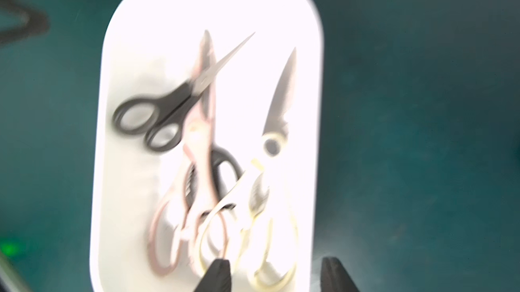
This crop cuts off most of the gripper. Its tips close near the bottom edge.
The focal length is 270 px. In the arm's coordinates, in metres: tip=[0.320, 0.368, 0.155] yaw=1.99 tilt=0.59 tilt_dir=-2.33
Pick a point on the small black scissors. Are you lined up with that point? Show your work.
Small black scissors: at (171, 106)
Where the gripper would land: (302, 206)
Offset right in the picture ≈ -0.108 m
Offset up in the picture ≈ 0.080 m
Picture right, in the arm's axes = (cos(yaw), sin(yaw)) = (cos(1.99), sin(1.99)) = (-0.407, 0.913)
Picture up, in the arm's axes = (-sin(yaw), cos(yaw)) = (-0.913, -0.407)
Move = offset right · picture right + offset up · picture up = -0.108 · (-0.407, 0.913) + 0.080 · (-0.913, -0.407) = (-0.029, -0.131) m
Target = tip + move = (0.320, 0.368) + (-0.029, -0.131) = (0.291, 0.237) m
Distance to move = √((-0.029)² + (-0.131)²) = 0.134 m
Lined up (within 0.02 m)? 0.134 ≥ 0.02, so no
